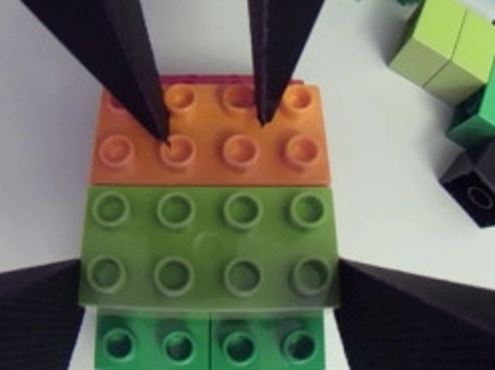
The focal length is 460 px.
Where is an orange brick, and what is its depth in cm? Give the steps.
Position in the image: (222, 151)
Endpoints: (97, 131), (323, 134)
Size in pixels = √((323 - 97)² + (134 - 131)²) = 226 px
Actual size ≈ 6.4 cm
Distance from the camera = focal length · actual size / size in pixels = 460 · 6.4 / 226 = 13.0 cm
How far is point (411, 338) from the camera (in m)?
0.073
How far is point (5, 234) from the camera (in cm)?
18.0
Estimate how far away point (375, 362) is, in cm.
8.8
